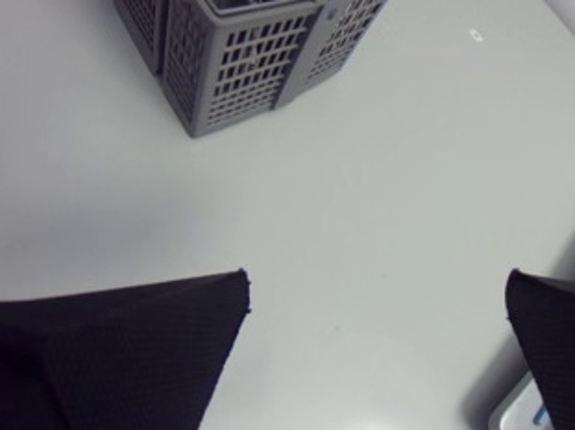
Which lies at the greater depth: point x=383, y=310 or point x=391, y=2? Answer: Of point x=383, y=310 and point x=391, y=2, the one with the larger depth is point x=391, y=2.
Work out how far point x=322, y=220 is from the camera's viewpoint. Measure in mm. Answer: The depth of point x=322, y=220 is 290 millimeters.
I want the one farther from the camera, point x=398, y=358 or point x=183, y=37. Answer: Between point x=398, y=358 and point x=183, y=37, the more distant from the lens is point x=398, y=358.
From where the camera sits, does point x=239, y=194 lie nearer than point x=213, y=82? Answer: nope
Based on this photo, what's the distance between point x=322, y=220 and point x=213, y=82? Measure in mm. Answer: Between point x=322, y=220 and point x=213, y=82, the distance is 120 millimeters.
how far away is point x=383, y=310 from point x=239, y=194
Measure in mm. Answer: Measured point to point, point x=239, y=194 and point x=383, y=310 are 125 millimeters apart.
